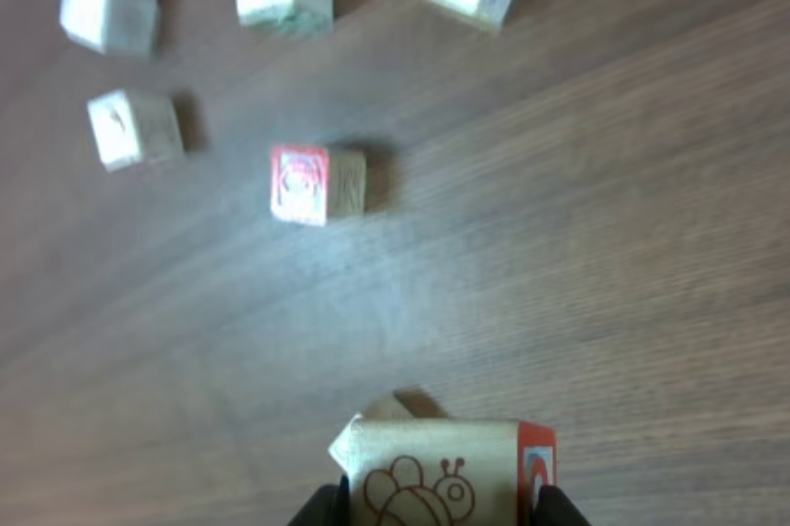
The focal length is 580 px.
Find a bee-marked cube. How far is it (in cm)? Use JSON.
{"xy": [135, 124], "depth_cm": 28.3}
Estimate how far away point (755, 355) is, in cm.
21.1
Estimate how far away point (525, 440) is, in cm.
9.3
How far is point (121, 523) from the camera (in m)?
0.39
